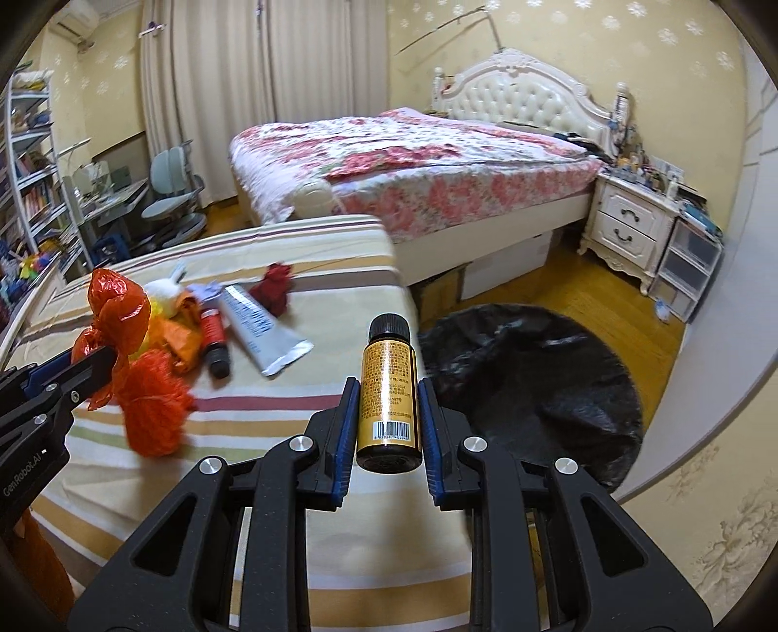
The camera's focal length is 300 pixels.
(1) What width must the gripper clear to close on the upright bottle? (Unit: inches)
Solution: 0.8
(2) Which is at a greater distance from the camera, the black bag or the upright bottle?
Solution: black bag
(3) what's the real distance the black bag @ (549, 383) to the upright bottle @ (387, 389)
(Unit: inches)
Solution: 13.3
